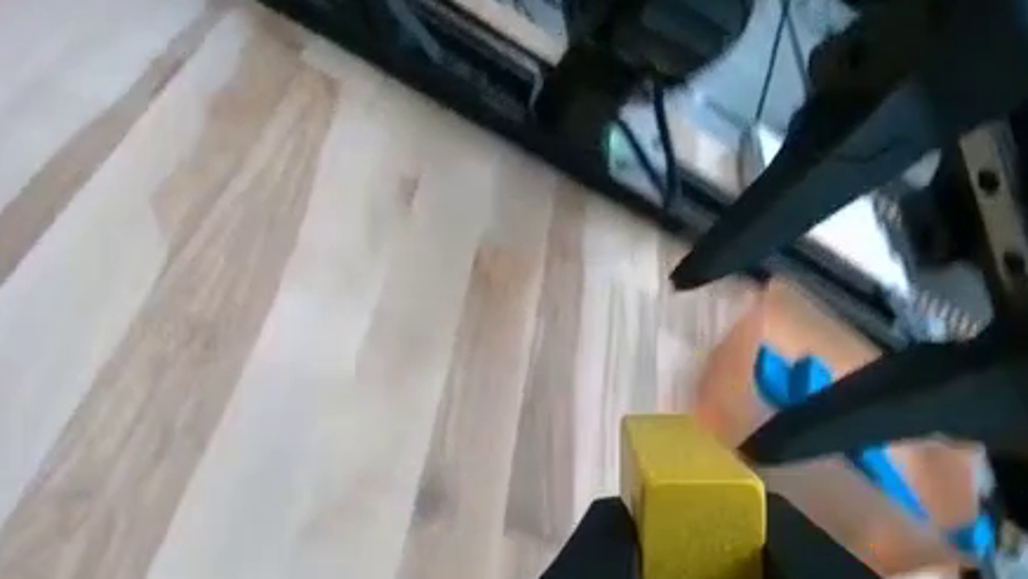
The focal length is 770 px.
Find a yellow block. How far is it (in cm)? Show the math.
Location: (692, 493)
Opposite edges: (641, 548), (761, 548)
Apparent size = 761 - 641 = 120 px
Real size ≈ 1.4 cm
Depth = focal length × real size / apparent size = 770 × 1.4 / 120 = 9.0 cm
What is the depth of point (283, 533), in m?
0.30
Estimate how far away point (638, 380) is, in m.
0.47
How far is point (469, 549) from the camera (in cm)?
34.4
